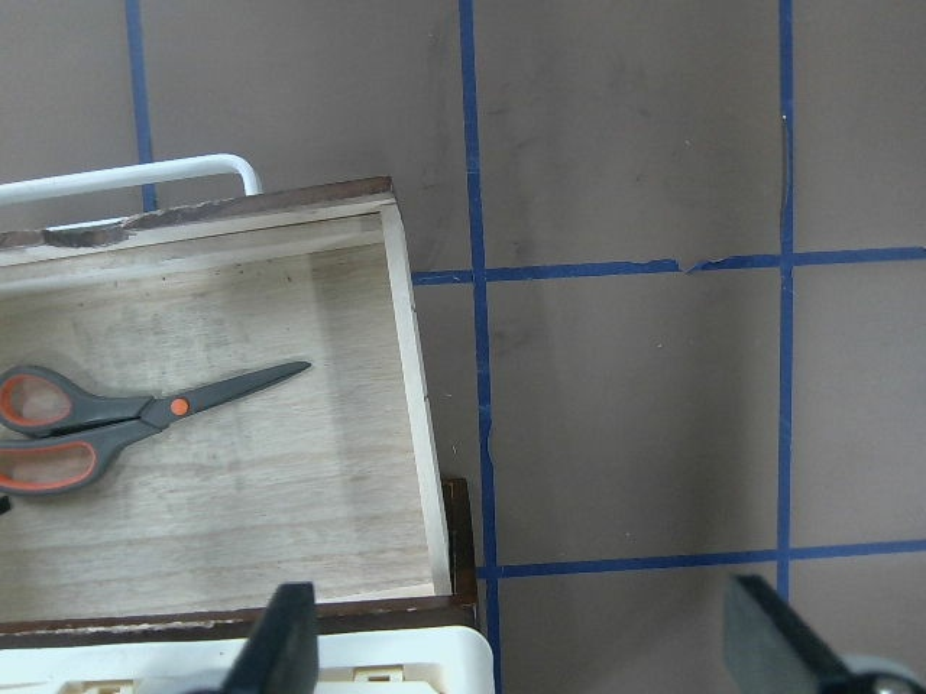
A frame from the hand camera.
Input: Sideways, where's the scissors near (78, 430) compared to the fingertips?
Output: 24.3 cm left
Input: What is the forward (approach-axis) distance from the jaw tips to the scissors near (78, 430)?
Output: 23.7 cm
